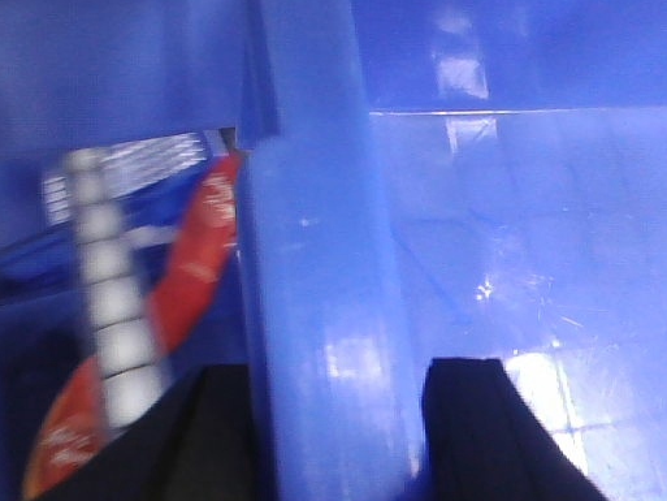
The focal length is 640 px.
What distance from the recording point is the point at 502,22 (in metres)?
0.252

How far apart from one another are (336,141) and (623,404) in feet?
0.778

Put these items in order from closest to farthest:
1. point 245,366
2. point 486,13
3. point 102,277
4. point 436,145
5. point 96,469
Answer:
1. point 96,469
2. point 245,366
3. point 486,13
4. point 436,145
5. point 102,277

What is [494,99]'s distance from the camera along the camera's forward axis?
0.299m

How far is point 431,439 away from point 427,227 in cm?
20.6

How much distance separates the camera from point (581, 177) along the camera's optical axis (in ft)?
1.022

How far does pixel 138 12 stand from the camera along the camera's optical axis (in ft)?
1.135

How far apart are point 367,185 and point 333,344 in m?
0.024

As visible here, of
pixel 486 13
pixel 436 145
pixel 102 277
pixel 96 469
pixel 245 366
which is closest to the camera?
pixel 96 469

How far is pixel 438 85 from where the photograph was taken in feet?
0.921

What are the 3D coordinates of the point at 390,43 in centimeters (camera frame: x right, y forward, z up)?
(2.2, 24.7, 8.0)

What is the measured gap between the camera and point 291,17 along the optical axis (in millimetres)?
106

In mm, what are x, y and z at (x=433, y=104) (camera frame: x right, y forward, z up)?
(46, 294, 67)

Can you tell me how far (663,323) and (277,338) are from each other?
0.262 m

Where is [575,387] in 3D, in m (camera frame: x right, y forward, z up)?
(0.103, 0.280, -0.058)

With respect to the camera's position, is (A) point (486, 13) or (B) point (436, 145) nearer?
(A) point (486, 13)

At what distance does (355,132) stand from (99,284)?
37.0 centimetres

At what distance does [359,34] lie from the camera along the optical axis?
23.9 centimetres

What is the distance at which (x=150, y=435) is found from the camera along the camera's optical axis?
87 millimetres

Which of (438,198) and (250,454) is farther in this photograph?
(438,198)

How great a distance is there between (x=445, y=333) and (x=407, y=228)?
48mm

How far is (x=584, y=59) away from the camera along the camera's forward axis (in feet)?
0.937
